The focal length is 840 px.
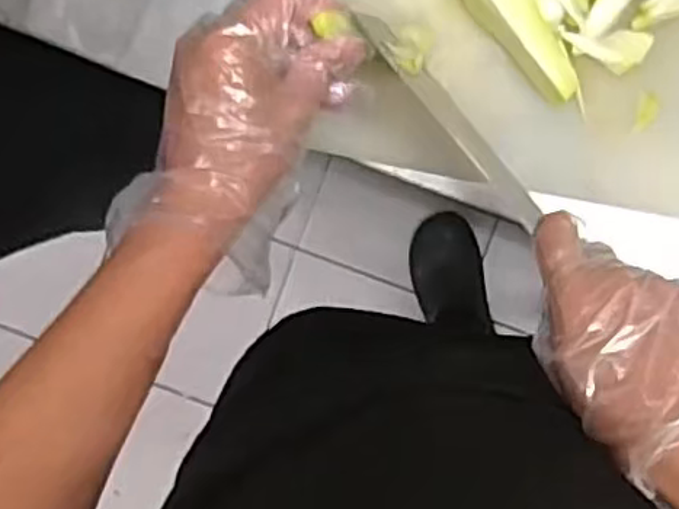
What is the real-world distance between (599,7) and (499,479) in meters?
0.33

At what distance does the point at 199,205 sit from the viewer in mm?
423

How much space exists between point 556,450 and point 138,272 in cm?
22.3

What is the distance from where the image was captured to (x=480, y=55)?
57.4cm

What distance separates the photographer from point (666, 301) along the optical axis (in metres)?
0.41

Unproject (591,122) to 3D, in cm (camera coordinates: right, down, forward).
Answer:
(17.5, -9.1, 55.8)

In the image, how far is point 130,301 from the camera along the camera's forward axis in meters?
0.42

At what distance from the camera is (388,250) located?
58.23 inches

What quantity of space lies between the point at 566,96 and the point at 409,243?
3.068ft

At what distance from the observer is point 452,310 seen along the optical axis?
4.244 feet

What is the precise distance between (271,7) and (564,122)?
0.23 m

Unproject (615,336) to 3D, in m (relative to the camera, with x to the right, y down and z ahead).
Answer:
(0.137, 0.041, 0.406)

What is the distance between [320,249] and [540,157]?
947mm

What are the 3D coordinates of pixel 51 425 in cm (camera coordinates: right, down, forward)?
(-12.3, 7.3, 40.4)

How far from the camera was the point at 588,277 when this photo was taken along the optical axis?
1.389 ft

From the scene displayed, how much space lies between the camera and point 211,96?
421 mm

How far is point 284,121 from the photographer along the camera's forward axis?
43.8cm
